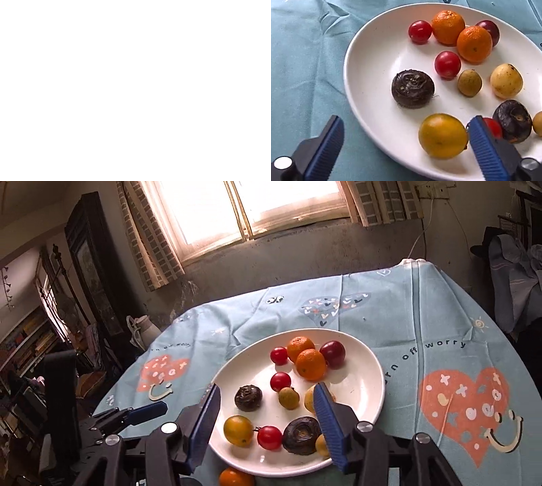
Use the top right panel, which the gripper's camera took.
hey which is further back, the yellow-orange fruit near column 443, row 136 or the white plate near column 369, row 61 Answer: the white plate
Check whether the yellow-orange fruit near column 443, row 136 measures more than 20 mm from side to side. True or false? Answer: true
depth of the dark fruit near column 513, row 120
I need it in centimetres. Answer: 19.4 cm
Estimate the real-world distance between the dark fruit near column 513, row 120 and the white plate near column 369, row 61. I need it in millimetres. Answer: 164 mm
